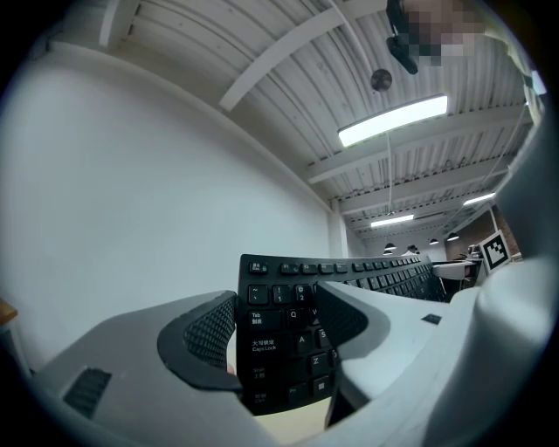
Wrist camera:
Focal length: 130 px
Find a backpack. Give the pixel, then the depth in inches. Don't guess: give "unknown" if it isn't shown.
unknown
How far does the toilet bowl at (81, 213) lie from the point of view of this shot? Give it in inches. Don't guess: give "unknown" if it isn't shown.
unknown
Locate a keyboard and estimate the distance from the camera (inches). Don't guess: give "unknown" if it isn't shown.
(289, 323), 3.7 inches
